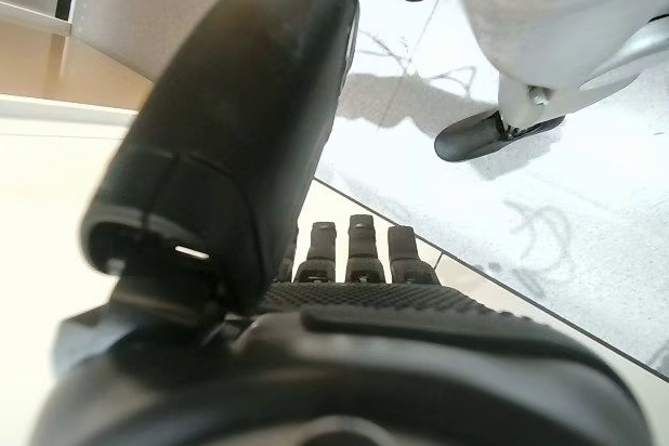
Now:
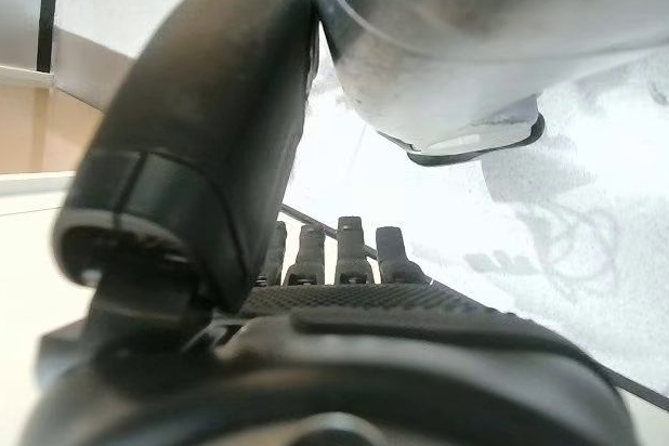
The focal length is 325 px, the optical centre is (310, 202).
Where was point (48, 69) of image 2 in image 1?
[66, 17]
